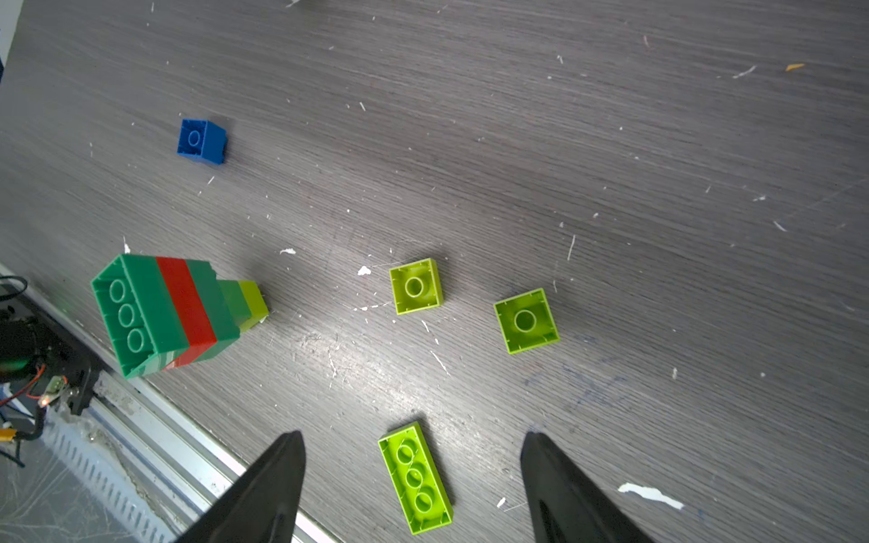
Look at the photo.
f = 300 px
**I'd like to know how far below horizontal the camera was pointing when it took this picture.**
76 degrees

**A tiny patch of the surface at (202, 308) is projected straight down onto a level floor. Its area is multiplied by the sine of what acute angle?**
8 degrees

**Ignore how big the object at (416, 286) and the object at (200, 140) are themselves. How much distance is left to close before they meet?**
202 millimetres

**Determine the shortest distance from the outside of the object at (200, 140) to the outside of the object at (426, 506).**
270 millimetres

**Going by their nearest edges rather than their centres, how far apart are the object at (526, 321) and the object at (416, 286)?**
36 millimetres

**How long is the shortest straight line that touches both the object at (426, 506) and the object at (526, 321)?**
85 millimetres

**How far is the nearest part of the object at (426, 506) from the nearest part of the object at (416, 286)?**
75 millimetres

